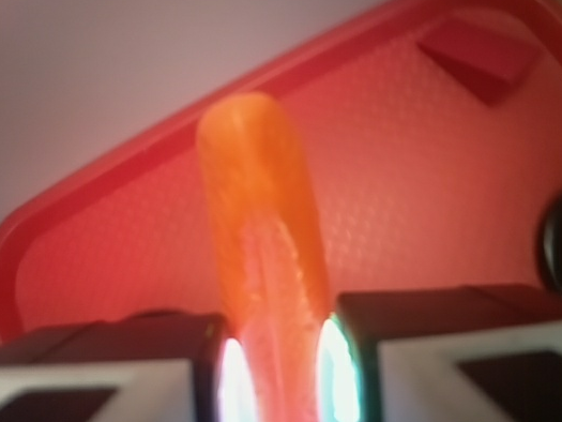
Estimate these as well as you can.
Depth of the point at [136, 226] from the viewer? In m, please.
0.217 m
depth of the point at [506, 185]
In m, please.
0.190 m
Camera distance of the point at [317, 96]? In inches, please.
8.5 in
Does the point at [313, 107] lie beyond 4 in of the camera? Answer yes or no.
Yes
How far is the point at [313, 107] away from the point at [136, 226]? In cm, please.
13.1 cm
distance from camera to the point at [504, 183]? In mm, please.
191 mm
